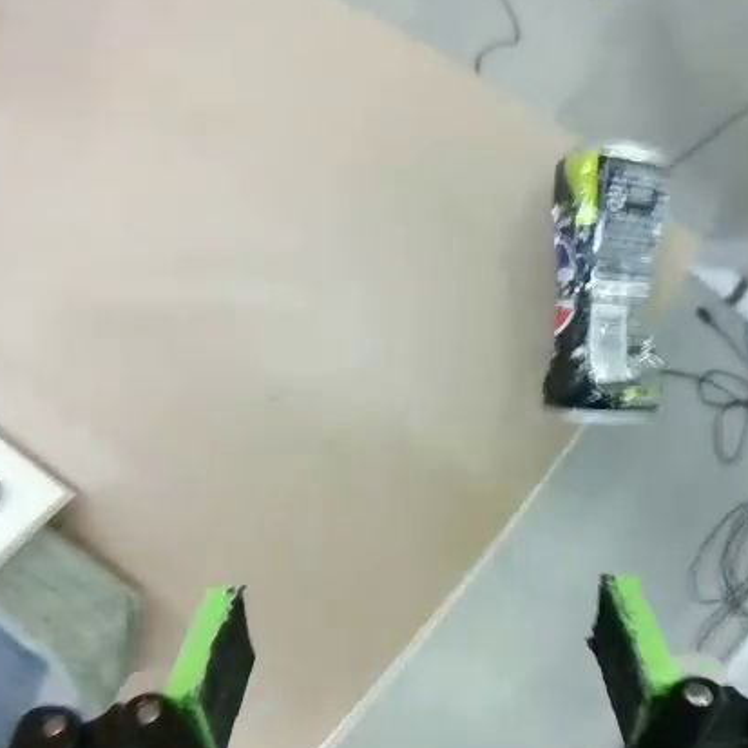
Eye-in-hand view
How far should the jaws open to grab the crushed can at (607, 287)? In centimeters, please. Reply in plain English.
The crushed can at (607, 287) measures 3.9 cm across.
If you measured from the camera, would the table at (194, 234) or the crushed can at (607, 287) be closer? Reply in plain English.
Between the table at (194, 234) and the crushed can at (607, 287), the one closer to the camera is the crushed can.
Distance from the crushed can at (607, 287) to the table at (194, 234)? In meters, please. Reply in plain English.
The direct distance between the table at (194, 234) and the crushed can at (607, 287) works out to 0.190 m.
